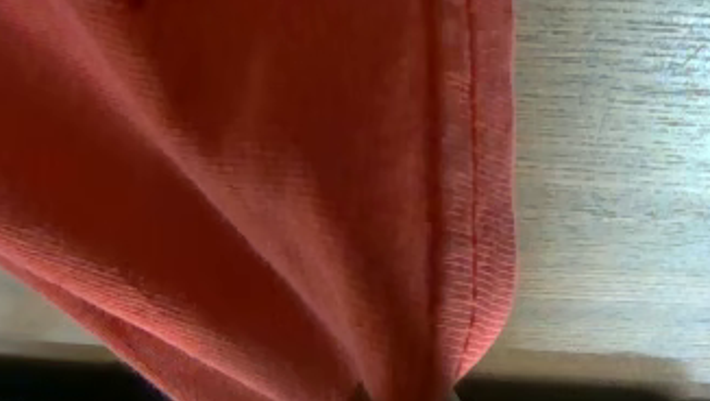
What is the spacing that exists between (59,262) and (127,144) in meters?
0.04

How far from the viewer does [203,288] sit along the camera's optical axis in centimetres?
18.2

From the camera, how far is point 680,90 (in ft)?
0.57

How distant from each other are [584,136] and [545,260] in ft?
0.19

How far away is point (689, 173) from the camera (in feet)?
0.64

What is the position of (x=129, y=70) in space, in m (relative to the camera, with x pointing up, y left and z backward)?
(0.030, 0.051, -0.162)

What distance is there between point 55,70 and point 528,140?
0.412 feet

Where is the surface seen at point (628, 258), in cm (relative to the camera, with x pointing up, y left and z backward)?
(-1.9, -9.0, -22.6)

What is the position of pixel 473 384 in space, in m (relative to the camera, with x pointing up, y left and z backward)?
(-0.079, -0.052, -0.306)

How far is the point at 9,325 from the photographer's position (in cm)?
32.5

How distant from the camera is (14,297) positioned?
0.30 m

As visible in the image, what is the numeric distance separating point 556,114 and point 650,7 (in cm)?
3.8

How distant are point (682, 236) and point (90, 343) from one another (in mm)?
252

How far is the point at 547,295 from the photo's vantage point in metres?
0.25

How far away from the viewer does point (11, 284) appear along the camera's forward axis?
29.6 centimetres

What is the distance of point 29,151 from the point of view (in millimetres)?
189

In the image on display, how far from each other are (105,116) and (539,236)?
0.438ft

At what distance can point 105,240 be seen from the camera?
0.613 feet
